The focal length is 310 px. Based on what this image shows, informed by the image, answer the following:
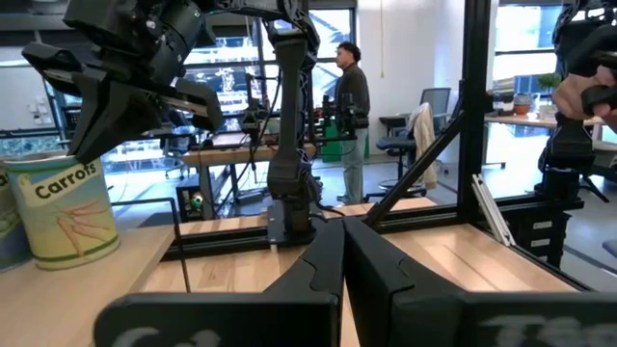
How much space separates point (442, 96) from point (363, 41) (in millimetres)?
1266

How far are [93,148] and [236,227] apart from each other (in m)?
0.453

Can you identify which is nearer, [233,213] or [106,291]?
[106,291]

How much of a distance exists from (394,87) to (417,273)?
175.95 inches

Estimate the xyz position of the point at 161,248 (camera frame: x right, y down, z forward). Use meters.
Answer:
(-0.150, 0.072, 0.309)

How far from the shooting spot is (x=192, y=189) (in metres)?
2.304

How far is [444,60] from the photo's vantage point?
4188mm

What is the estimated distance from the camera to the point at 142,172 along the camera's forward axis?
11.424 ft

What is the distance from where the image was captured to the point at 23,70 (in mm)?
3543

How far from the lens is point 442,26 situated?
4.129 metres

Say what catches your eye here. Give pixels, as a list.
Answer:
- person [354,92]

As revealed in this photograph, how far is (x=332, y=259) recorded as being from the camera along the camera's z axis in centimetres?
7.3

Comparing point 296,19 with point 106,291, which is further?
point 296,19

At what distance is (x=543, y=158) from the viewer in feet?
2.388

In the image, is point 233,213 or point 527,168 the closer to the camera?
point 233,213

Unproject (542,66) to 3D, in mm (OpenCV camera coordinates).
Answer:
(2928, -1389, 3920)

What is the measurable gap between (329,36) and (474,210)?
3.924 metres

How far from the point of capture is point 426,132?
2967 millimetres
